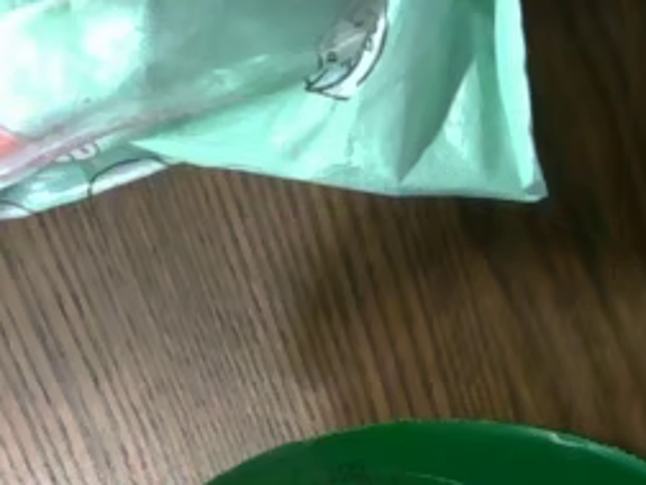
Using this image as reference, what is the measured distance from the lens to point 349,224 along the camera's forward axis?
0.114 m

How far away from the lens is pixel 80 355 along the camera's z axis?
12.5cm

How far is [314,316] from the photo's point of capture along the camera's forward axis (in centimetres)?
11.8

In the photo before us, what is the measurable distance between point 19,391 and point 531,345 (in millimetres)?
75

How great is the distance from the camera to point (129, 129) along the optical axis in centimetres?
8.5

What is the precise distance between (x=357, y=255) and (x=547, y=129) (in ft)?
0.101

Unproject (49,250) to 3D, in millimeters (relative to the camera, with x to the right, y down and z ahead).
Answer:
(-37, 1, 123)

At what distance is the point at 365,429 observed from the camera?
0.101m

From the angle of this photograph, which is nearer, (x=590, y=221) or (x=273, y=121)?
(x=273, y=121)

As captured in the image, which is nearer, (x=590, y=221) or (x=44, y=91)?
(x=44, y=91)

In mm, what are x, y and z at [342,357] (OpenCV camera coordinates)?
(3, 16, 119)

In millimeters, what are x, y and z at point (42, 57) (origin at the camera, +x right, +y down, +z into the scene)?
(-24, -16, 77)

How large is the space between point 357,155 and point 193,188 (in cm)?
3.9

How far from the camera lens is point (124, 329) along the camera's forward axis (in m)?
0.123

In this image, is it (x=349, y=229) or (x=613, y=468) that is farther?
(x=349, y=229)

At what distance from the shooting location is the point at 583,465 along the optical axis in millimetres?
93

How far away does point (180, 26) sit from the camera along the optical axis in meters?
0.076

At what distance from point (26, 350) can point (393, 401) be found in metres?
0.054

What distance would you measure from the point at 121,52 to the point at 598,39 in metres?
0.060

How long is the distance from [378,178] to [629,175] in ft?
0.137

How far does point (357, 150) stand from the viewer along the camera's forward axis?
84mm
